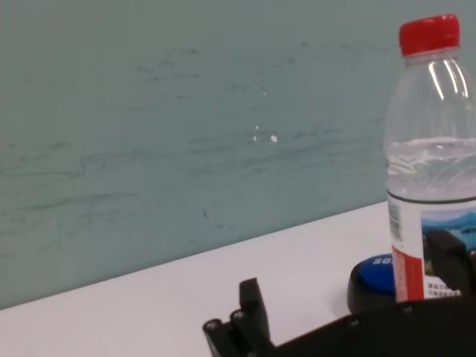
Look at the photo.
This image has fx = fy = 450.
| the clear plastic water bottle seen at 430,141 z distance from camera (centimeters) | 25.3 |
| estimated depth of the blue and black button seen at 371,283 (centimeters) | 35.6 |
